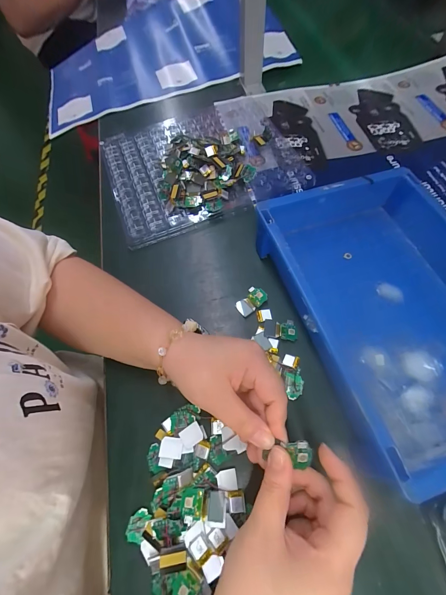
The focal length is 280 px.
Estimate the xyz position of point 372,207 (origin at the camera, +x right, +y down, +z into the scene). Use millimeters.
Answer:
(212, -128, 393)

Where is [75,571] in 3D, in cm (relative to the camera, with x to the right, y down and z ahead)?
(-10.8, 19.9, 20.3)

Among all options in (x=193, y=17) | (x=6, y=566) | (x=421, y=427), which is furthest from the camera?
(x=193, y=17)

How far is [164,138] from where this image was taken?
49.8cm

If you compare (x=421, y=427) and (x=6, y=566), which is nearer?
(x=6, y=566)

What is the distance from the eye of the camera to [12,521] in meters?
0.17

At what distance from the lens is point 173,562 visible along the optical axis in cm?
23.4

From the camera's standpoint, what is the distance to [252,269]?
1.190 ft

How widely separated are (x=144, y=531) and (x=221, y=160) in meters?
0.46

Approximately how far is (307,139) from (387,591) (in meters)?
0.57

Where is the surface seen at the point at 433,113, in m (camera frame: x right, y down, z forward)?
(0.396, -0.346, 0.517)

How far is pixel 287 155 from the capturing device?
18.01 inches

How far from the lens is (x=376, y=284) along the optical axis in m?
0.34

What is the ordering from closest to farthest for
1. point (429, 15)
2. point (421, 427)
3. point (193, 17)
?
point (421, 427) → point (193, 17) → point (429, 15)

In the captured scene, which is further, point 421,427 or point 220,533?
point 421,427

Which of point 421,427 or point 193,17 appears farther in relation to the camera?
point 193,17

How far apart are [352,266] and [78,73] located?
843mm

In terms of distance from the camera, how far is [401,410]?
26.8 centimetres

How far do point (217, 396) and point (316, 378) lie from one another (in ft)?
0.43

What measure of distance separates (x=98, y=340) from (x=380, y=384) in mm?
290

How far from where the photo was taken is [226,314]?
341 millimetres

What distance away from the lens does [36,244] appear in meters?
0.28

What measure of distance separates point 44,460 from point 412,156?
2.053 ft
